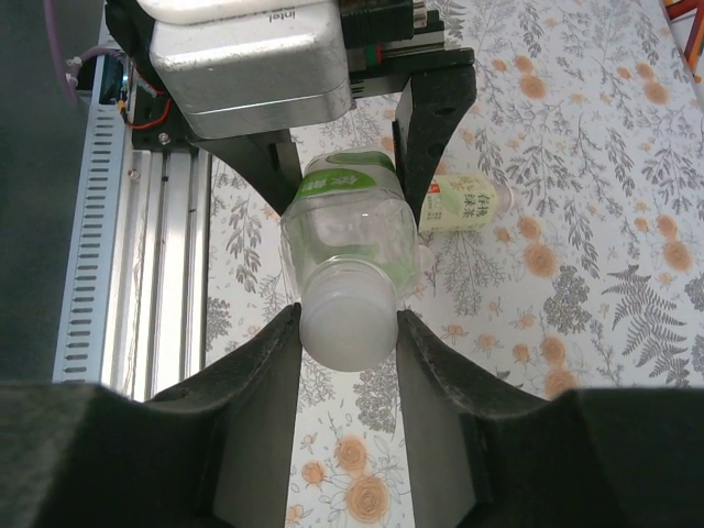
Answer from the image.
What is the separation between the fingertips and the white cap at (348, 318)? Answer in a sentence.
The gap from the gripper tips to the white cap at (348, 318) is around 1.3 cm.
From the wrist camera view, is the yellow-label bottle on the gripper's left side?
No
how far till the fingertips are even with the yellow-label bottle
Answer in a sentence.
The approach depth from the fingertips to the yellow-label bottle is about 26.3 cm.
